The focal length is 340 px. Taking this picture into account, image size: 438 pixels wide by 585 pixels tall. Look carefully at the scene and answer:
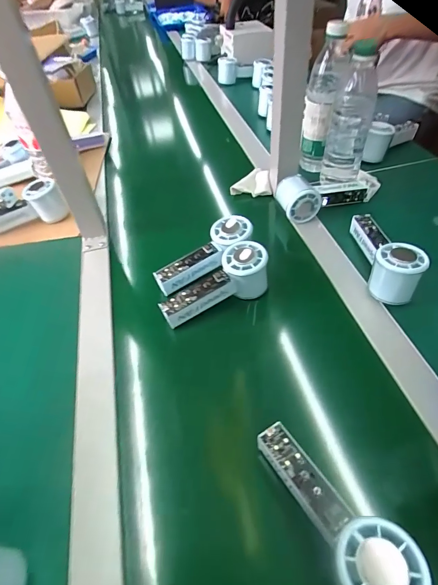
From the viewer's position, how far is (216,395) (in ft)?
3.513

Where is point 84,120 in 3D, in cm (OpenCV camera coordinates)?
(-34.8, -44.5, 87.7)

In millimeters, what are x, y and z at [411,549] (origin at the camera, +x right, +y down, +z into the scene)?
(129, 173, 228)

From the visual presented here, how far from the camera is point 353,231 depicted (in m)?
0.503

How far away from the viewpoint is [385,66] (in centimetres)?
116.6

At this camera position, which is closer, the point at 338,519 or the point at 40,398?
the point at 338,519

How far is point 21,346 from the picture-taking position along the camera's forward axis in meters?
0.588

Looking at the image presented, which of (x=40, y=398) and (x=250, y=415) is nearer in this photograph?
(x=40, y=398)

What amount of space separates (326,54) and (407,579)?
2.154 feet

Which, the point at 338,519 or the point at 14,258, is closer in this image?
the point at 338,519

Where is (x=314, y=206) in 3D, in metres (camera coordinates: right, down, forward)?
(0.150, -0.134, 0.531)

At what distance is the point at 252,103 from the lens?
993 mm

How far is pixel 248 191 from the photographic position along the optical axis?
2.005 feet

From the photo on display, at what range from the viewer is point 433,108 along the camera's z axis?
48.37 inches

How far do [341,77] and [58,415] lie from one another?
733mm

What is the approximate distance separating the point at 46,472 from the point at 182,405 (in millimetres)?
529

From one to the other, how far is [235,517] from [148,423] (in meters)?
0.360

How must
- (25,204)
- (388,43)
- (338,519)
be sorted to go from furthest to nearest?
(388,43) → (25,204) → (338,519)

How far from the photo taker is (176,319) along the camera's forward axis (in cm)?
41.9

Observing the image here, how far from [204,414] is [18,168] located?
819mm

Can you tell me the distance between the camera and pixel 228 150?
1113 millimetres

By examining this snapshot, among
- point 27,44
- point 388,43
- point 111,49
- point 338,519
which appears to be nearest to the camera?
point 338,519

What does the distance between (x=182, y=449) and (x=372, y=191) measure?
34.25 inches
